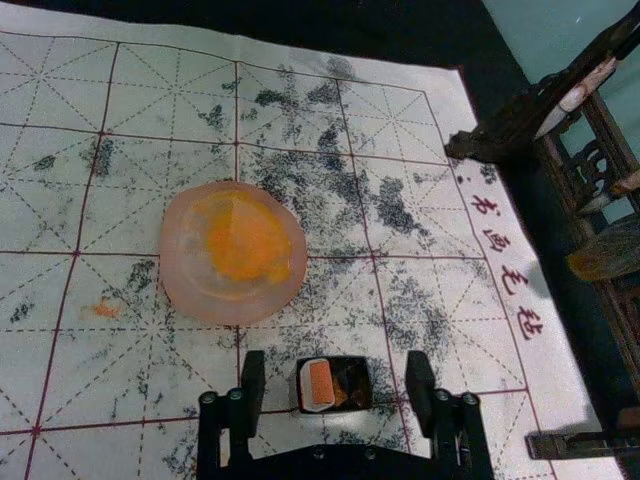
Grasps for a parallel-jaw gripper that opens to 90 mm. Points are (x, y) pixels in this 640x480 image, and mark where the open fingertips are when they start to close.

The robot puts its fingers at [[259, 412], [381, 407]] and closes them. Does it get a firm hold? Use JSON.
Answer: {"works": true}

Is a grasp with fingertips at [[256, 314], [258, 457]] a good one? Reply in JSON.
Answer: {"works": false, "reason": "misses"}

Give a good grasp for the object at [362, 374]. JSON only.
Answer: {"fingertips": [[319, 348], [324, 440]]}

